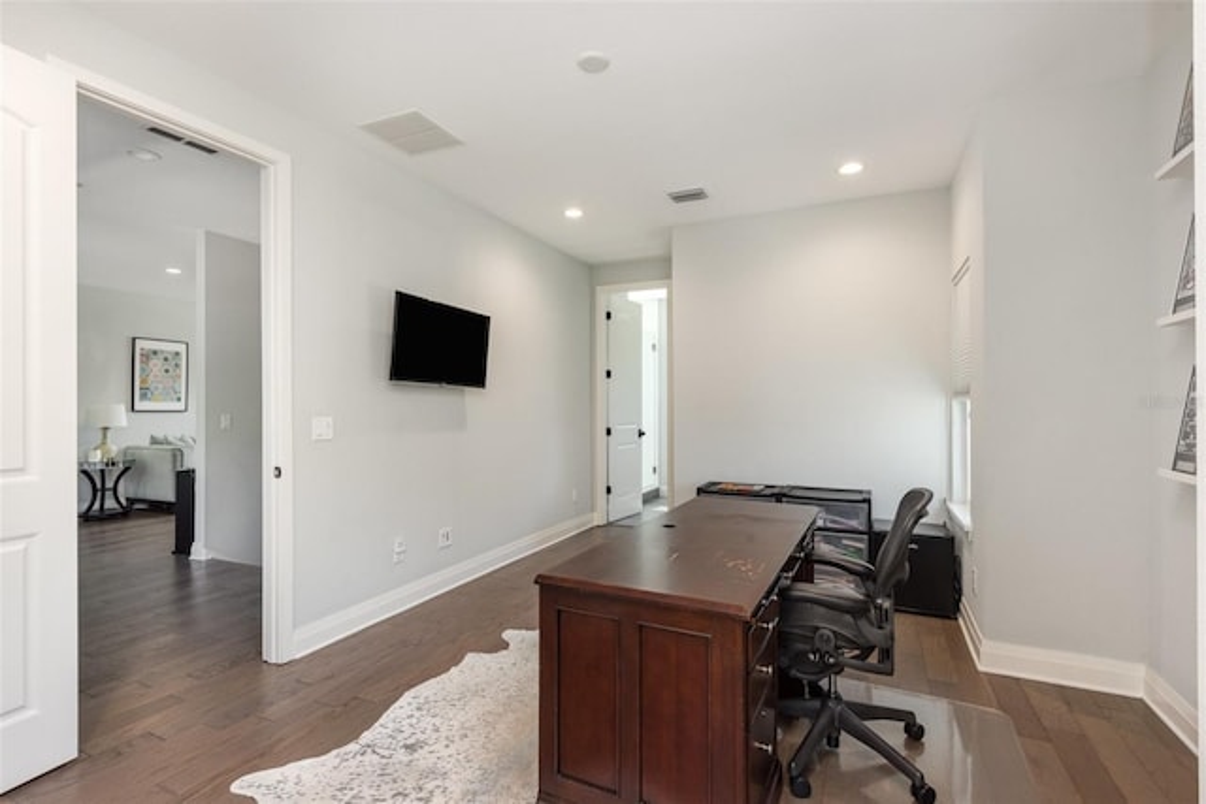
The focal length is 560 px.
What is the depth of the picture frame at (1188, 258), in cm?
207.0
